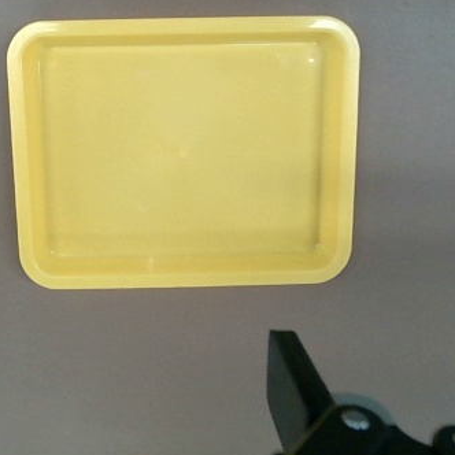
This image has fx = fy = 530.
Exercise: find the lateral displacement from the fingertips to the yellow tray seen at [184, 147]. (Unit: cm) Answer: 4.6 centimeters right
What is the forward (approach-axis) distance from the jaw tips to the yellow tray (cm)? Answer: around 37.7 centimeters
